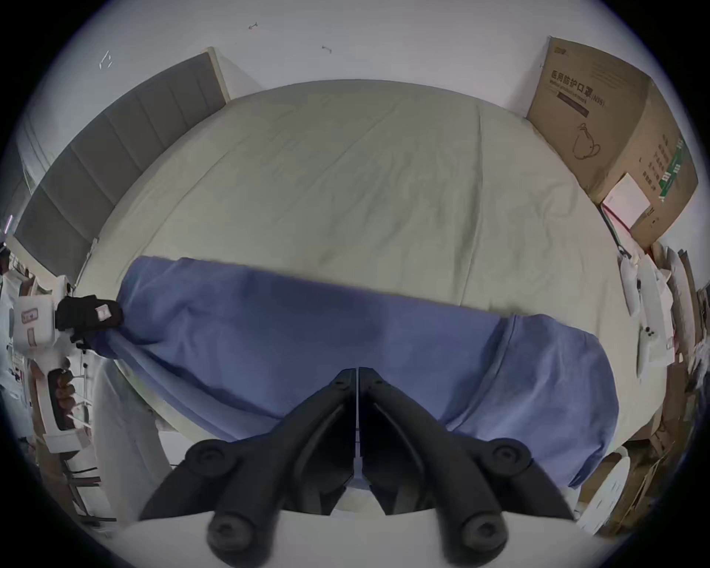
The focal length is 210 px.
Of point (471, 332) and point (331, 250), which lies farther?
point (331, 250)

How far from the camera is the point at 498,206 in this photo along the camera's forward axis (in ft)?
0.806

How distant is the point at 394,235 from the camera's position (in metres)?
0.225

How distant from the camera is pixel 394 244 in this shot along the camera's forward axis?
0.719 feet

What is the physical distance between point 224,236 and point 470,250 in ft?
1.000

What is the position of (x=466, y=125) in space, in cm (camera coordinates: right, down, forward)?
(27.5, -39.2, 37.2)

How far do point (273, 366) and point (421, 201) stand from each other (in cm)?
25.0

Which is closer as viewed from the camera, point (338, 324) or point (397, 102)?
point (338, 324)

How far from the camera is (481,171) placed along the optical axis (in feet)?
0.925

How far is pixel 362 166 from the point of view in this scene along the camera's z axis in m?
0.281

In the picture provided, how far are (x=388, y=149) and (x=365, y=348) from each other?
31.5 centimetres

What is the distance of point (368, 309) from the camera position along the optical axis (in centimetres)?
18.4

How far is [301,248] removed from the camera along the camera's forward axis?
22.2 centimetres

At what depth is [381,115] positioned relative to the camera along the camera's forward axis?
37.9 centimetres

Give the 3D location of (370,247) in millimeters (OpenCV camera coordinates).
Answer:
(16, -39, 219)

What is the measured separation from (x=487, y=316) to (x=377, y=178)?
0.737 feet

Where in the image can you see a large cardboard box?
[607, 127]
